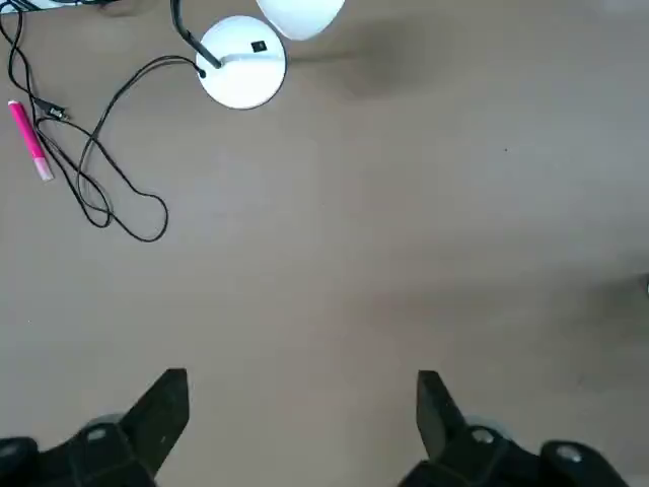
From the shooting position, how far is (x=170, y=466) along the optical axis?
676 mm

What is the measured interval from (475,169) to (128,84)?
1.868 feet

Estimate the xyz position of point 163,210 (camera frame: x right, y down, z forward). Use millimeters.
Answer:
(-265, -63, 639)

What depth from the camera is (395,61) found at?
0.611m

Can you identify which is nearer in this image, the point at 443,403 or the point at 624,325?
the point at 443,403

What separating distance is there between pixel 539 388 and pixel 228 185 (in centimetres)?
61.2

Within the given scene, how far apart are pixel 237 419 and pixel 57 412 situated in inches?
12.35

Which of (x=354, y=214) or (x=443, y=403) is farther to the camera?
(x=354, y=214)

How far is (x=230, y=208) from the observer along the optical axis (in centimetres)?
63.6

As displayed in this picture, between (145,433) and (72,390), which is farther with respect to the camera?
(72,390)

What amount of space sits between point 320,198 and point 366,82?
0.194 metres

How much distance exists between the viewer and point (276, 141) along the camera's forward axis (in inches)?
24.65

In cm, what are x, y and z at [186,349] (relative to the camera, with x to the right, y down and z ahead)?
(-23.5, 16.8, 65.8)

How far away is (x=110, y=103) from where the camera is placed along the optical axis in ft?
2.057

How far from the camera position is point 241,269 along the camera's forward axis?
64.4 cm

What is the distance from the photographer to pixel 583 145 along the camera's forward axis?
2.017ft

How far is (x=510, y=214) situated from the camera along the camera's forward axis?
2.056 ft
